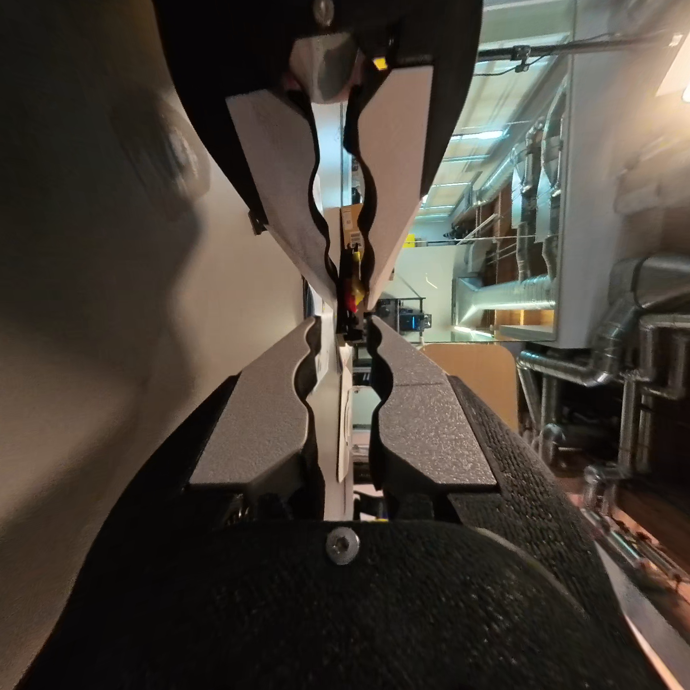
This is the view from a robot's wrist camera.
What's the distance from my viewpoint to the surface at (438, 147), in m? 0.105 metres
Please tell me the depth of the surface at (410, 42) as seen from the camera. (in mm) 86 millimetres
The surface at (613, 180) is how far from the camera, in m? 2.504 metres
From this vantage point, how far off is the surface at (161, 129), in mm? 117 millimetres
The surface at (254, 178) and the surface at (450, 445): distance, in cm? 10.9 centimetres
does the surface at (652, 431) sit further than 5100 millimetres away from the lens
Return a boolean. false
